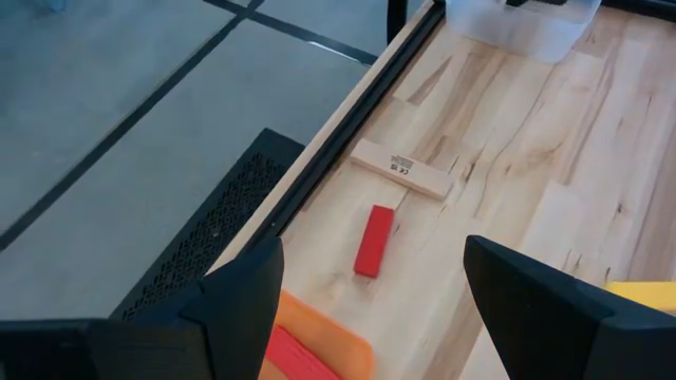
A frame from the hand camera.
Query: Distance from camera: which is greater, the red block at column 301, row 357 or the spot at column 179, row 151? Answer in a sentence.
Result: Comparing the spot at column 179, row 151 and the red block at column 301, row 357, the more distant object is the spot at column 179, row 151.
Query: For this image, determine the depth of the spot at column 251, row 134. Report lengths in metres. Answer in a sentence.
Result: Seen from the camera, the spot at column 251, row 134 lies at a depth of 1.53 m.
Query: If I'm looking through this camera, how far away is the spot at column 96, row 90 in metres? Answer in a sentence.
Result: The spot at column 96, row 90 is at a depth of 1.76 m.
